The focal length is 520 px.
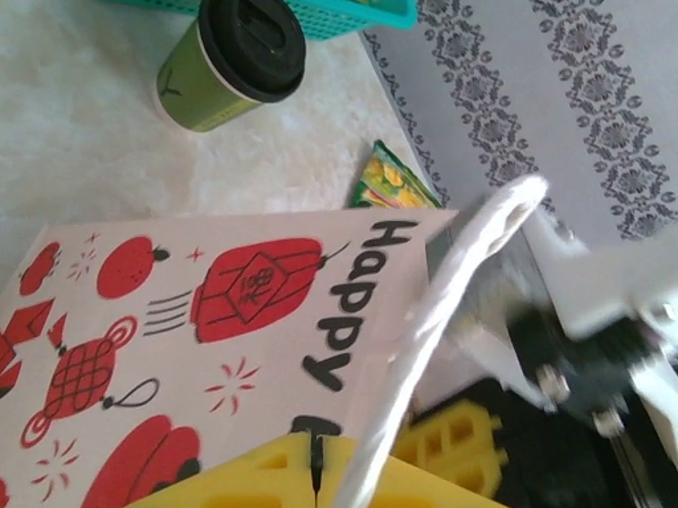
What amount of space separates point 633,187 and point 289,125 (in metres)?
0.42

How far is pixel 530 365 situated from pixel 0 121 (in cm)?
37.3

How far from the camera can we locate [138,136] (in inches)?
16.27

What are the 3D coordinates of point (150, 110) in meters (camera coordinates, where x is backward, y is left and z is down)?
(-0.426, 0.156, -0.119)

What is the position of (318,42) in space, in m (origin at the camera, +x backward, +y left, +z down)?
(-0.599, 0.024, -0.240)

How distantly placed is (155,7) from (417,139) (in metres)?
0.43

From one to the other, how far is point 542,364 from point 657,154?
60.9cm

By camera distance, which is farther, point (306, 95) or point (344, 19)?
point (306, 95)

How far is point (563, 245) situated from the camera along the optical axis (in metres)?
0.12

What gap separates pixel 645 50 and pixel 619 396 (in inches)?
23.21

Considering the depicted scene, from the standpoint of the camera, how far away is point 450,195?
78.1cm

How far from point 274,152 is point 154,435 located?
0.39m

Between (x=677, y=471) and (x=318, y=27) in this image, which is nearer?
(x=677, y=471)

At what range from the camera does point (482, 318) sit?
11.2 cm

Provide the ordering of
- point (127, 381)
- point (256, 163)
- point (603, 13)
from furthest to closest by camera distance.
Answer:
point (603, 13) > point (256, 163) > point (127, 381)

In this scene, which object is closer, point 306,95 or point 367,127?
point 306,95

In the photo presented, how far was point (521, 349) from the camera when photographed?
110mm

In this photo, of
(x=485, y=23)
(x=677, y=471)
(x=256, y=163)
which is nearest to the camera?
(x=677, y=471)

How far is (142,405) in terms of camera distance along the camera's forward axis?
6.41 inches

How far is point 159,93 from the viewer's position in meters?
0.42

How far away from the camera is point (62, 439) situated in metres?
0.18

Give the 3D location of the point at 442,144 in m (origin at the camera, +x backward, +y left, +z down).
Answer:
(-0.752, -0.147, -0.154)

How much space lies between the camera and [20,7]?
1.207ft
